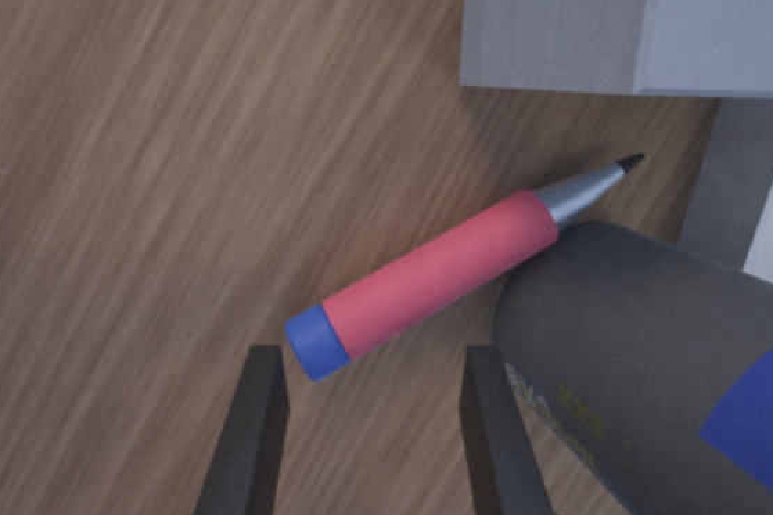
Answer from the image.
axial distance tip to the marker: 2.6 cm
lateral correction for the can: Right: 6.0 cm
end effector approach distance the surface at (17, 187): 2.1 cm
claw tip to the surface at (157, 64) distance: 9.0 cm
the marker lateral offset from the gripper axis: Right: 1.8 cm
